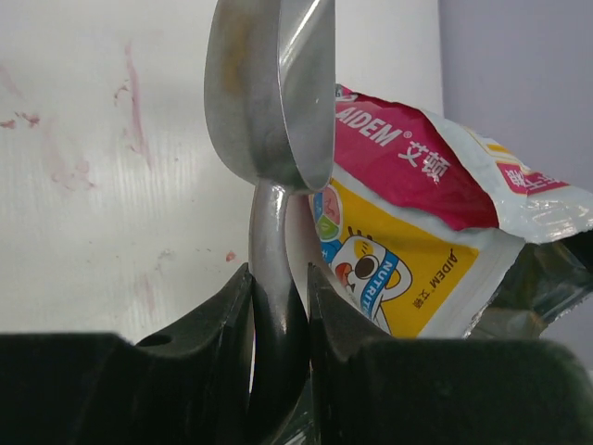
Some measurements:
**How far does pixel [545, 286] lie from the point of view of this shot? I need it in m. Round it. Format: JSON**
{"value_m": 0.33}

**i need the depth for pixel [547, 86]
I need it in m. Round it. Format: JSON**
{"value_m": 0.73}

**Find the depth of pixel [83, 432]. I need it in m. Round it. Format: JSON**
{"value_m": 0.03}

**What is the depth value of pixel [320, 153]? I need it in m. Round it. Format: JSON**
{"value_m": 0.18}

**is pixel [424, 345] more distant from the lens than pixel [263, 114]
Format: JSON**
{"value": false}

